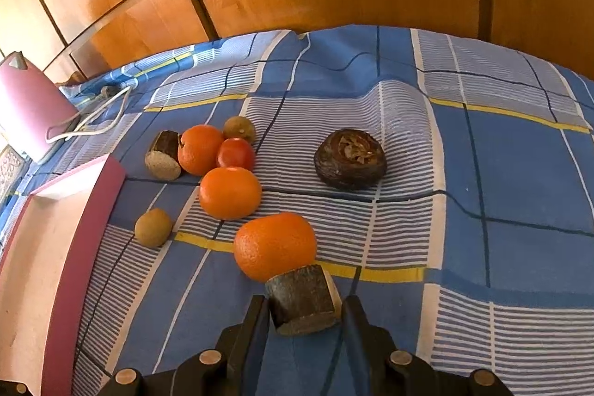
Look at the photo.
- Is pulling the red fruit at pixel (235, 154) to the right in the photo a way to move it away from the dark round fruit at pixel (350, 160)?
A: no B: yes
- A
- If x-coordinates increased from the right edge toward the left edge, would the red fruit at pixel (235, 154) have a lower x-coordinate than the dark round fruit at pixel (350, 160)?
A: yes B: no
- B
